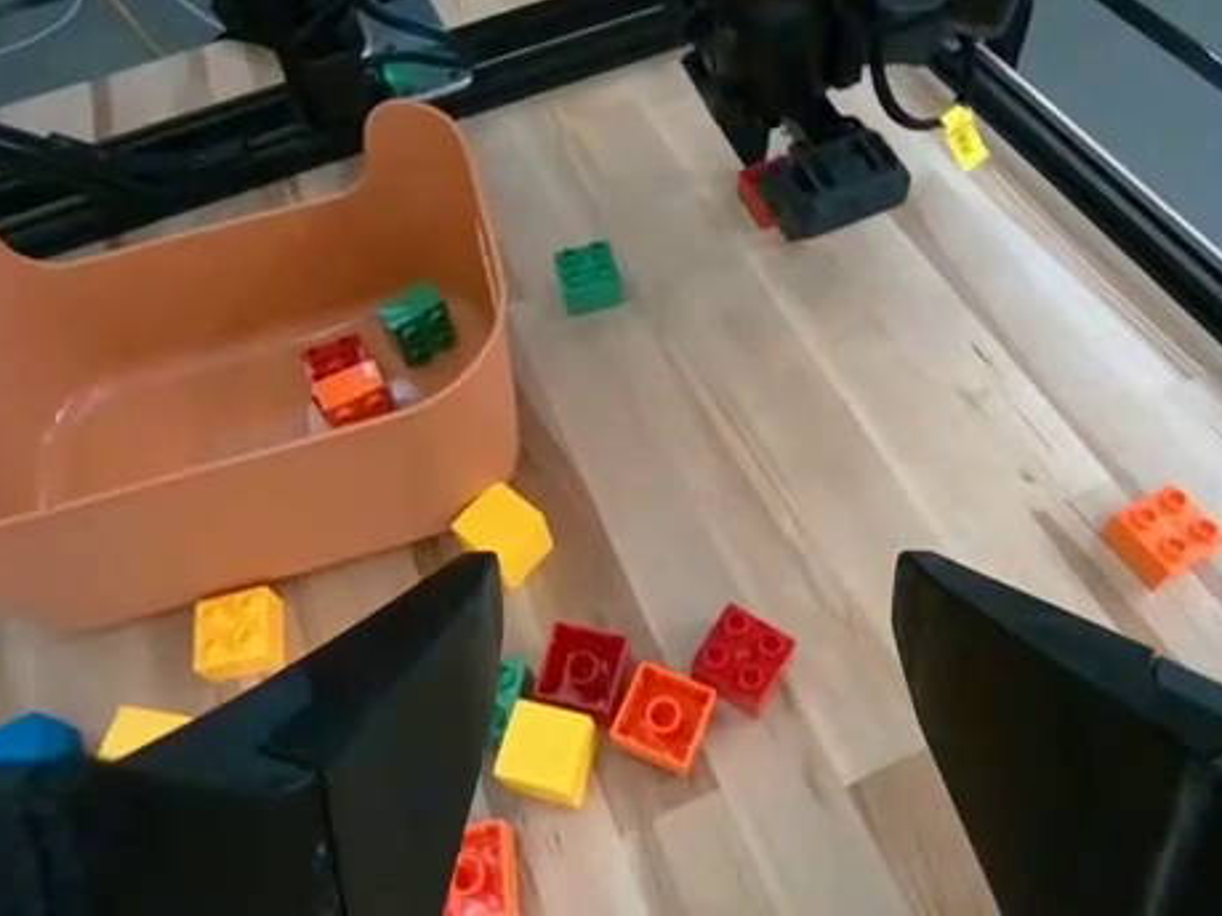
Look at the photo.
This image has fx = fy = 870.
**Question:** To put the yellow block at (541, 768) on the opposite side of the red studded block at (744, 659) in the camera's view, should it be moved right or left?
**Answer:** right

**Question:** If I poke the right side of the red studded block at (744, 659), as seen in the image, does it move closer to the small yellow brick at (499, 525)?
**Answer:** yes

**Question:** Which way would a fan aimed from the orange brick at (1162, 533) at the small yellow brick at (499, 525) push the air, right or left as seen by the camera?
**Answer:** left

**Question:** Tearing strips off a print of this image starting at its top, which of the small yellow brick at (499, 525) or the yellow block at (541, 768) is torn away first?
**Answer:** the small yellow brick

